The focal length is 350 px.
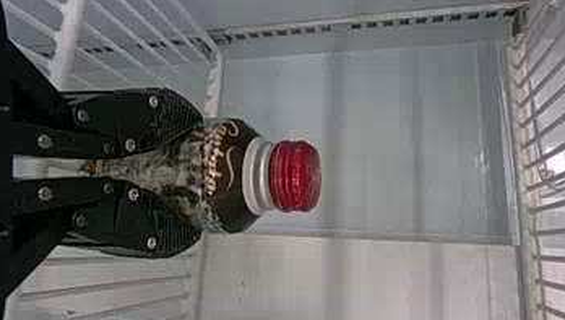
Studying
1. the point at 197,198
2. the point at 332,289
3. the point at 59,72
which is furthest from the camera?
the point at 332,289

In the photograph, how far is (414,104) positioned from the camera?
1.042ft

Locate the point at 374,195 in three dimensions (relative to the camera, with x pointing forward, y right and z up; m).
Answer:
(0.311, 0.083, -0.032)

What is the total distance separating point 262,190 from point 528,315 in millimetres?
231

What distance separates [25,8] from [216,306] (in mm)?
316

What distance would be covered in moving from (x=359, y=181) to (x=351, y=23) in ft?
0.466

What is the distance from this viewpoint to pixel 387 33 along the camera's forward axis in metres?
0.318

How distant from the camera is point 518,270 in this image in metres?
0.251

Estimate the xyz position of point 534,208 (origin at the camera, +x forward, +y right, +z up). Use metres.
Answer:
(0.241, 0.184, -0.035)

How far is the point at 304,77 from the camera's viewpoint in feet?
1.163

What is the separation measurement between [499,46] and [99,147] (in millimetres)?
321

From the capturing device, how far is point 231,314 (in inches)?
12.25

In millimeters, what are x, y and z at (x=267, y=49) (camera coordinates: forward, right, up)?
(360, -15, 112)

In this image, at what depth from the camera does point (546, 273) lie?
22.8 cm

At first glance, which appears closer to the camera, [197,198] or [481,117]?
[197,198]

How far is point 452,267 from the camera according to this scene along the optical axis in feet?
0.873

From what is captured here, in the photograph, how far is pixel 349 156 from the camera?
325 mm

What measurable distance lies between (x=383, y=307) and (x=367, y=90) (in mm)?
195

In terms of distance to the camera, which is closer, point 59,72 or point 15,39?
point 59,72

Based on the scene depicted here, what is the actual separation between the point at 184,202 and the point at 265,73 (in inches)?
9.84

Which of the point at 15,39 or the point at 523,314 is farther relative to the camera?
the point at 15,39

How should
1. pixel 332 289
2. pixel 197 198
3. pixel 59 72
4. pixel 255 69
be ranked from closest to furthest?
pixel 197 198 < pixel 59 72 < pixel 332 289 < pixel 255 69

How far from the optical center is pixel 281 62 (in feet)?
1.196
